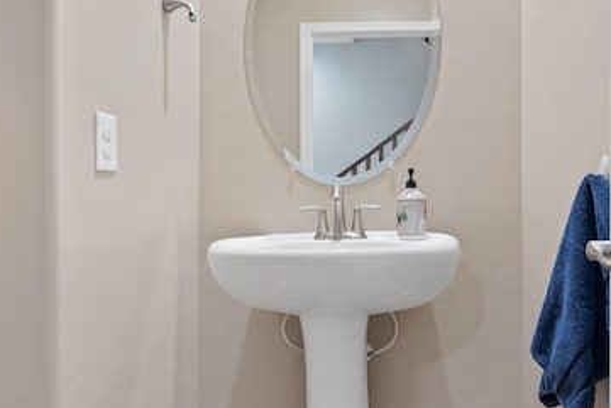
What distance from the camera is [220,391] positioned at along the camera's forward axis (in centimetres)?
170

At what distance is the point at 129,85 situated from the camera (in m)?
1.29

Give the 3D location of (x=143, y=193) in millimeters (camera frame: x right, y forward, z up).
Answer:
(-385, 1358, 25)

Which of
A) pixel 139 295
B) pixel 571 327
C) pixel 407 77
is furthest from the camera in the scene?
pixel 407 77

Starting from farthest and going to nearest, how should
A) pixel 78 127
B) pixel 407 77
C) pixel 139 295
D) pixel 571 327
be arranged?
pixel 407 77
pixel 139 295
pixel 78 127
pixel 571 327

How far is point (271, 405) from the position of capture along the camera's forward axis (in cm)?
167

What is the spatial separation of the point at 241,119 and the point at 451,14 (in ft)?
2.29

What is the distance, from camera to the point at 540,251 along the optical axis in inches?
53.8

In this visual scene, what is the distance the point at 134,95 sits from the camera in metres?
1.32

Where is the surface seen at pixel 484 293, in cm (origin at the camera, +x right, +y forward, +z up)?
(52, 158, -26)

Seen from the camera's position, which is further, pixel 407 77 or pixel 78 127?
pixel 407 77

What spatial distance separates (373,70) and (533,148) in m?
0.52

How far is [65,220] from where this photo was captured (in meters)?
1.03

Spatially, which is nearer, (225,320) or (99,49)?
(99,49)

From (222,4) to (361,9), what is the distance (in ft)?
1.39

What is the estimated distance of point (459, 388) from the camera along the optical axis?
1589mm

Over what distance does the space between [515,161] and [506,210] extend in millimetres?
144

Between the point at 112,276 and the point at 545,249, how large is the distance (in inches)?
39.3

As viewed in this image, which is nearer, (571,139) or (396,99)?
(571,139)

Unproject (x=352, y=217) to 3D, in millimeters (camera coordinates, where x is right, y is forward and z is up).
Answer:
(142, 1624, -39)

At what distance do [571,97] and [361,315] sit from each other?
0.67 meters

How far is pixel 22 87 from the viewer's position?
1.01 meters

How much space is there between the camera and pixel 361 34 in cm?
165
